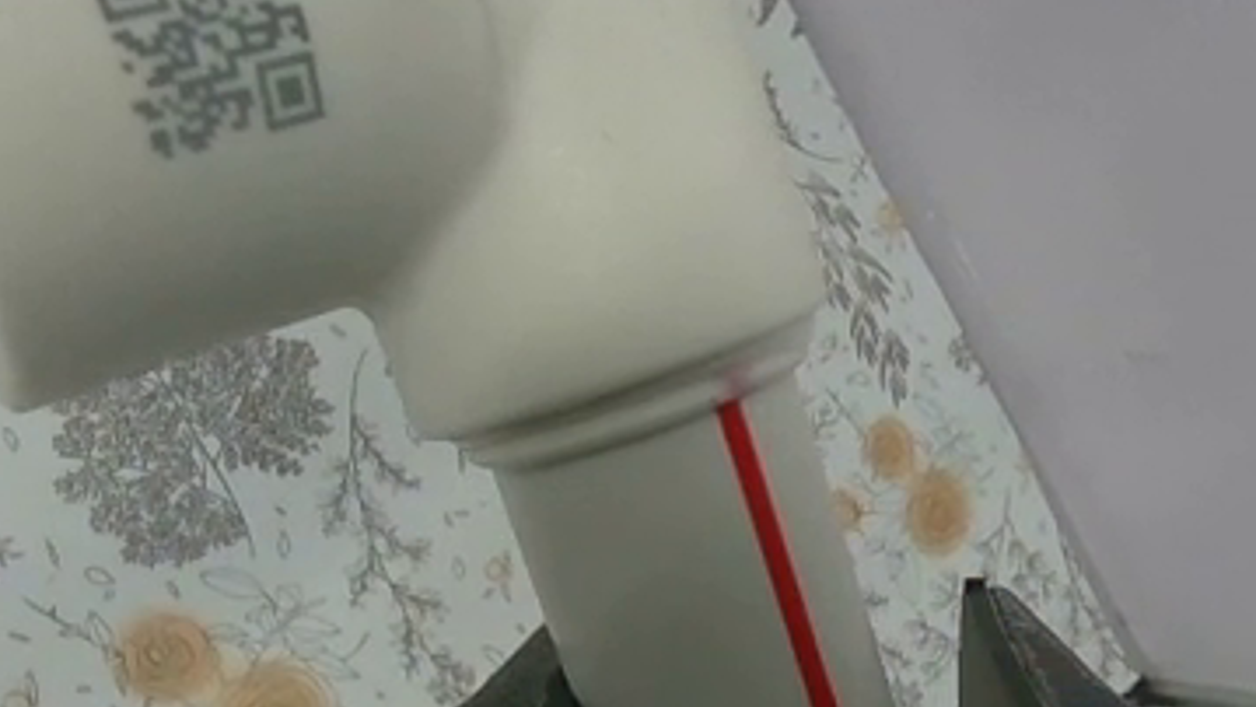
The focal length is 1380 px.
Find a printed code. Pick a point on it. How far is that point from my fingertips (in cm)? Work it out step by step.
Where the fingertips would meet: pixel (796, 622), depth ≈ 14.9 cm
Printed code: pixel (204, 15), depth ≈ 7.4 cm
Forward = object depth - fingertip depth = 7.4 - 14.9 = -7.5 cm
Right of the fingertips ≈ -3.1 cm
Down from the fingertips ≈ -4.2 cm
Straight-line distance = sqrt(forward^2 + right^2 + down^2) = sqrt((-7.5)^2 + (-3.1)^2 + (-4.2)^2) = 9.1 cm
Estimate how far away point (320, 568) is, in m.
0.47
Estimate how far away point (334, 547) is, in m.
0.47
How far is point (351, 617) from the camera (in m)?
0.47
